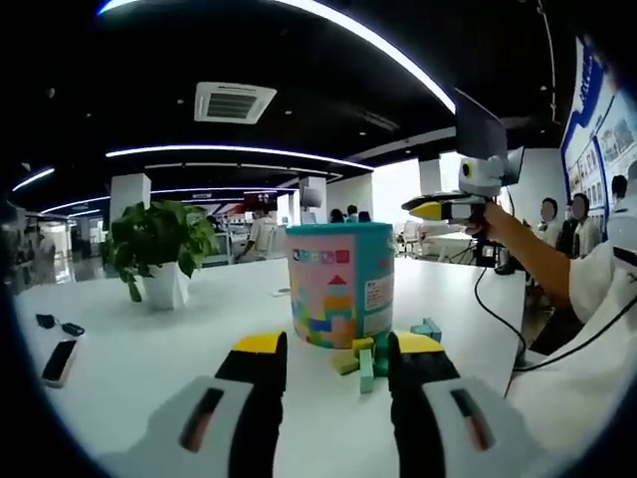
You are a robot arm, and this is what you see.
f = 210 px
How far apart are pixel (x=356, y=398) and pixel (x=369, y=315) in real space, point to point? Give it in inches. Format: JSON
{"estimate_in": 5.5}

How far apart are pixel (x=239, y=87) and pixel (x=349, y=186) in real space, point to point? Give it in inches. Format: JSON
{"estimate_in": 197.4}

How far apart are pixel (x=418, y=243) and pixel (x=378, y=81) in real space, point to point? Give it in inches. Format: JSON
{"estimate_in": 134.0}

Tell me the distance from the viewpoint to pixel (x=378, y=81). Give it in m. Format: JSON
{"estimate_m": 2.242}

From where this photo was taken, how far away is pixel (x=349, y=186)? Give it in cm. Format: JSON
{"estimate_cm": 643.2}

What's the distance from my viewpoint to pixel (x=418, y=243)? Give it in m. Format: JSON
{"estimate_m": 4.428}

